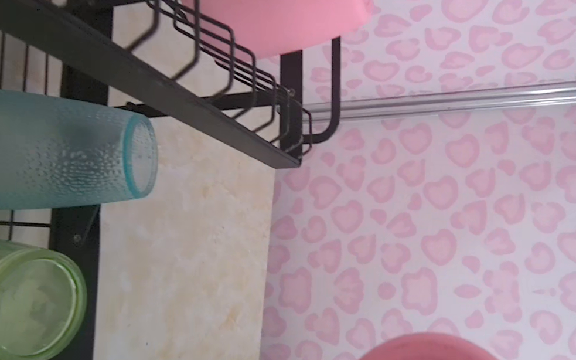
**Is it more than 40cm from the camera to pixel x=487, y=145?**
Yes.

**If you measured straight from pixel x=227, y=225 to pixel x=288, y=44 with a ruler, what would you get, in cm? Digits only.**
45.4

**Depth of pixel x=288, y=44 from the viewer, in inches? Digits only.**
10.4

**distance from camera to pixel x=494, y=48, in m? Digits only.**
0.677

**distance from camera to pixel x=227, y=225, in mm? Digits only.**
680

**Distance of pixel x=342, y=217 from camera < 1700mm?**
Yes.

